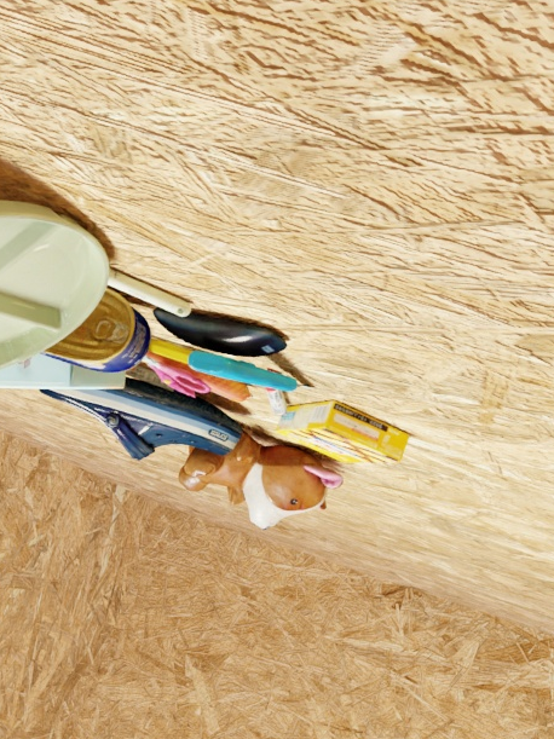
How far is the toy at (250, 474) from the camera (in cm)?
142.5
